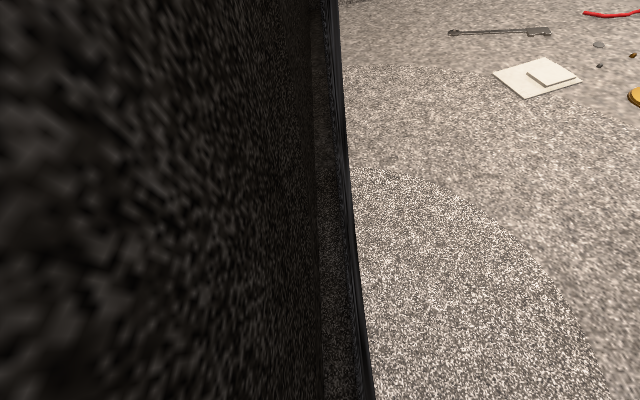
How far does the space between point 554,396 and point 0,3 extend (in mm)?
1118

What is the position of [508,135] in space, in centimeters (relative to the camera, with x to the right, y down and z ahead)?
(91.0, -31.1, 110.2)

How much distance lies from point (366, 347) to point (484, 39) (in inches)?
84.63

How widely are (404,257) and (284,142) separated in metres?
0.656

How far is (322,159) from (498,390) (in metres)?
1.035

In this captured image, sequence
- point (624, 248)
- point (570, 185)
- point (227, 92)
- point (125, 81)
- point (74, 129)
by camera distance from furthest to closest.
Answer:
point (570, 185), point (624, 248), point (227, 92), point (125, 81), point (74, 129)

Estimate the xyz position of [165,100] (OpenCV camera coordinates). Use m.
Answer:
(-0.094, -0.061, 0.139)

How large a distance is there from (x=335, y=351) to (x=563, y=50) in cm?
207.9

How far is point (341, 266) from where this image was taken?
34.69 inches

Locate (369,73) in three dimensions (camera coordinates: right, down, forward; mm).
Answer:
(321, -820, 1480)

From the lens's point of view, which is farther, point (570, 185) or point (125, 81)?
point (570, 185)

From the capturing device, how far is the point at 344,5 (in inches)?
79.74

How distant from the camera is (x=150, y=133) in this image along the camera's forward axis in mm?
125

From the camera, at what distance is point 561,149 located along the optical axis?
1.029 metres

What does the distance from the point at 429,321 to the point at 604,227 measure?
2.471 ft

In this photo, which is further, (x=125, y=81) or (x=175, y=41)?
(x=175, y=41)

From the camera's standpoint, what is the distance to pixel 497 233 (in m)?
0.875

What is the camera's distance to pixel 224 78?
22.2cm

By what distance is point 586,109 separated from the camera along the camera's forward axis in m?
1.127

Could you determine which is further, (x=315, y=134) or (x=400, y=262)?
(x=315, y=134)

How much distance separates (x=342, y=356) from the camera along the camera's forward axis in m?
0.737

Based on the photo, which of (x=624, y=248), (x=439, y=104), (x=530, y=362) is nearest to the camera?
(x=530, y=362)

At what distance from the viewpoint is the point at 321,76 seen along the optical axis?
1.525 metres
